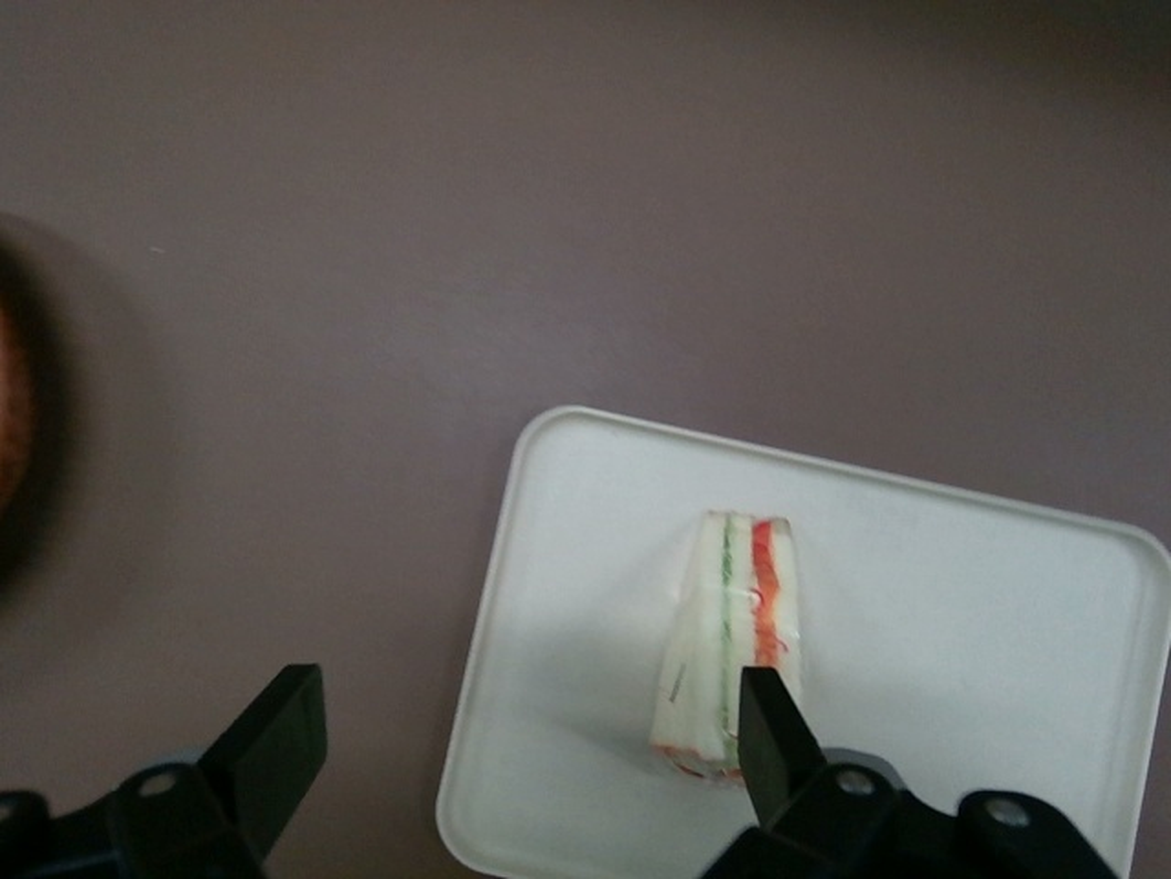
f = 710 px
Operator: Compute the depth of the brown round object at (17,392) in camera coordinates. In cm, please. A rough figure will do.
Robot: It's about 38 centimetres away.
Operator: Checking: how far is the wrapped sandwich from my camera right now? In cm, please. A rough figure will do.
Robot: The depth is 36 centimetres.
